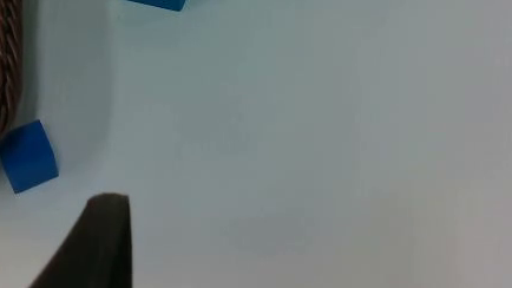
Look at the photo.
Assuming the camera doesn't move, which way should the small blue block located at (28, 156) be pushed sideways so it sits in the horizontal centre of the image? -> Right.
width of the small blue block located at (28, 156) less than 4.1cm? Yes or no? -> Yes.
